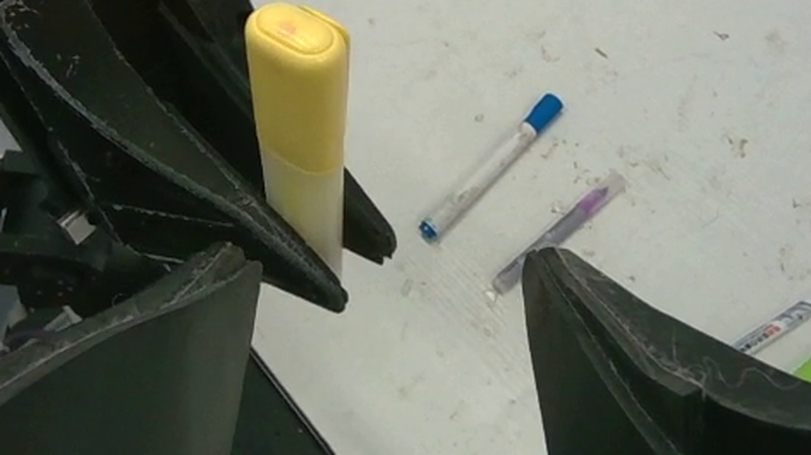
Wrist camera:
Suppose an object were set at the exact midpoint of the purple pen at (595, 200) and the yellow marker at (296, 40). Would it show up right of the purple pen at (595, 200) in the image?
no
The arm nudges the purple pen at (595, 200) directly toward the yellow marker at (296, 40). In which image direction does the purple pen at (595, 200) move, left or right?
left
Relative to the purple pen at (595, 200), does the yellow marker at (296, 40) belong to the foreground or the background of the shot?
the foreground
